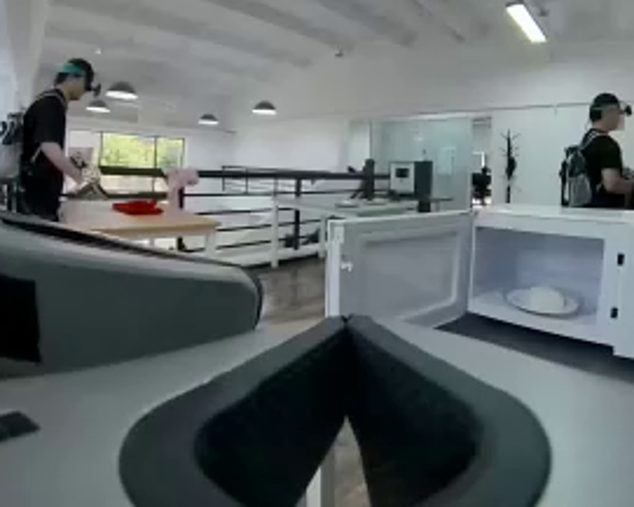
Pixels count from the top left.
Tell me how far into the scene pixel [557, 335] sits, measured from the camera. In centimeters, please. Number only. 67.4
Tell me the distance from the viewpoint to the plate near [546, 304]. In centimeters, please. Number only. 69.2
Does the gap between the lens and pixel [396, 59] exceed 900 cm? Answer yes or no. no
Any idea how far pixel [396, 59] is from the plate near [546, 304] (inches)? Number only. 207.2
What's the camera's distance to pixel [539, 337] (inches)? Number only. 26.9
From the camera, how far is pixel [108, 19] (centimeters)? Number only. 399.2
